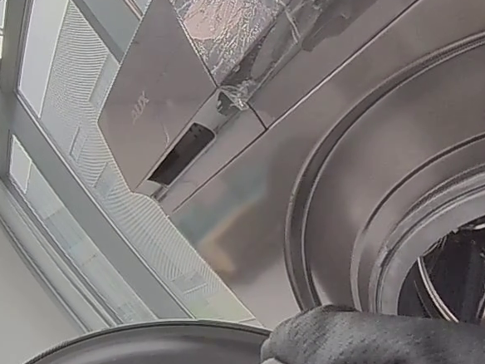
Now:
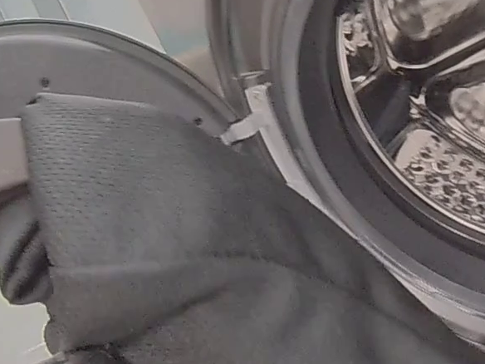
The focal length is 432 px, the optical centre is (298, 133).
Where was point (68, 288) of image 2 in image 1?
moved
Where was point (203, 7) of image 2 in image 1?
[285, 276]
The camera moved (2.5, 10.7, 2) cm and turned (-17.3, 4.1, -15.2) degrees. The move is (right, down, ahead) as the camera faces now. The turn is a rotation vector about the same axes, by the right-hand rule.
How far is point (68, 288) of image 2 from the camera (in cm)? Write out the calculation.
In image 1: it moved, so can't triangulate
Estimated depth ≈ 8.1 cm
